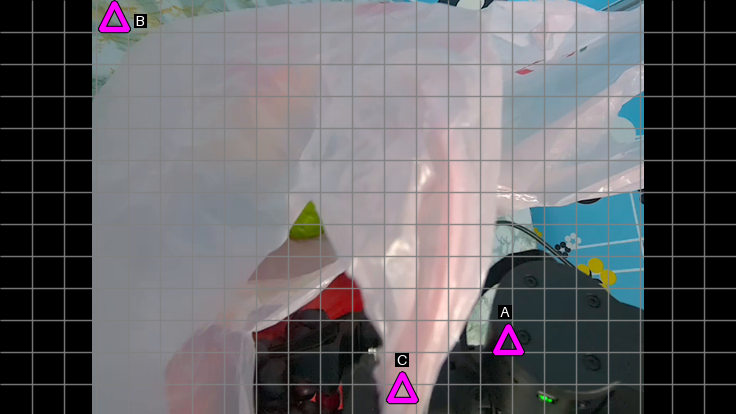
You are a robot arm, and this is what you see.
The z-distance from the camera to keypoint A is 16.9 cm.
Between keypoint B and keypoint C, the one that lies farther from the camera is keypoint B.
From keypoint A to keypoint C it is 10.1 cm.
